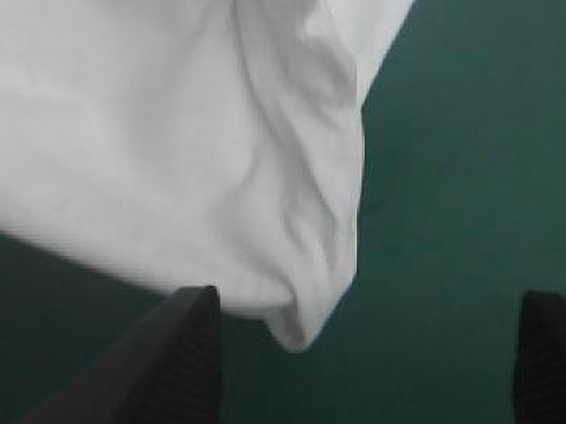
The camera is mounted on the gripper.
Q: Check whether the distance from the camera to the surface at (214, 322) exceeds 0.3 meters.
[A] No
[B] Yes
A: A
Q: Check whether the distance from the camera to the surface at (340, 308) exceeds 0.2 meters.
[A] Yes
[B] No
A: A
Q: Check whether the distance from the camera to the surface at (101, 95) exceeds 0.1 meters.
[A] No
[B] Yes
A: B
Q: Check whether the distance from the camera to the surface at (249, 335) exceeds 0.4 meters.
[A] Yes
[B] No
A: B
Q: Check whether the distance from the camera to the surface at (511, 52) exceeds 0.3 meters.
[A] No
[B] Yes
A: A
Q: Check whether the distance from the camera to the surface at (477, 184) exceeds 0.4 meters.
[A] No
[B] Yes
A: A
